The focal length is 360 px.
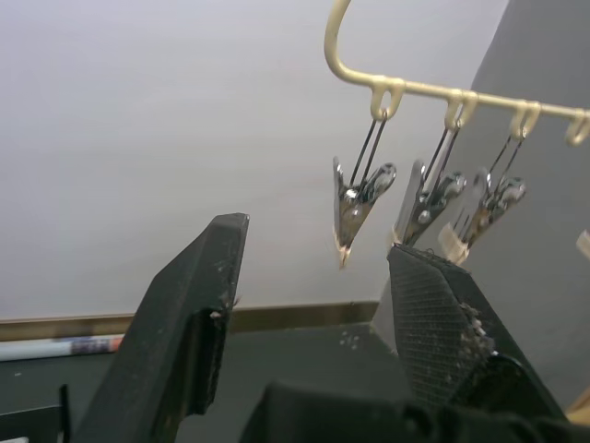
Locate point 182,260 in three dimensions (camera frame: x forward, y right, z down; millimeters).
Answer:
(74, -23, 8)

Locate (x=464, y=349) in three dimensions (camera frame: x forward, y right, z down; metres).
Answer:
(0.065, 0.031, 0.023)

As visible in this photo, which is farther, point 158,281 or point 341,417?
point 158,281

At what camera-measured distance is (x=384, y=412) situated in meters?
0.043

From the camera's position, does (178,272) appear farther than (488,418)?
Yes

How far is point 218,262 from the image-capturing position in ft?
0.240

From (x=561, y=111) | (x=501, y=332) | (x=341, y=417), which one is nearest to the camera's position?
(x=341, y=417)

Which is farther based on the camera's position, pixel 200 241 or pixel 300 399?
pixel 200 241

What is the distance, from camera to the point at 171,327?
0.059 meters

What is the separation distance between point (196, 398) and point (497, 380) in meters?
0.054

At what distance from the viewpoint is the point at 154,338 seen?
0.058m

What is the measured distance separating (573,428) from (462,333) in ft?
0.069

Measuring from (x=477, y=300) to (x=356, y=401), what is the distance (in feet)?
0.130

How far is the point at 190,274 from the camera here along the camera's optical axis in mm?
70

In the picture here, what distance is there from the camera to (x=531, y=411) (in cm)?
5.8

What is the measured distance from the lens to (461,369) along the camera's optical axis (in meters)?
0.065

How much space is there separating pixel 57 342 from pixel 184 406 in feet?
3.215

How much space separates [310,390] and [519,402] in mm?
39

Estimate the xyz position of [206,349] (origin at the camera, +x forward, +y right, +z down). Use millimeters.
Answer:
(66, -16, 23)

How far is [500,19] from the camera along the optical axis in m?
0.868

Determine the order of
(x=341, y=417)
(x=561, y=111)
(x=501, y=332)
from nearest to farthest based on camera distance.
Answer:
1. (x=341, y=417)
2. (x=501, y=332)
3. (x=561, y=111)

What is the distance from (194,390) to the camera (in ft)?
0.221
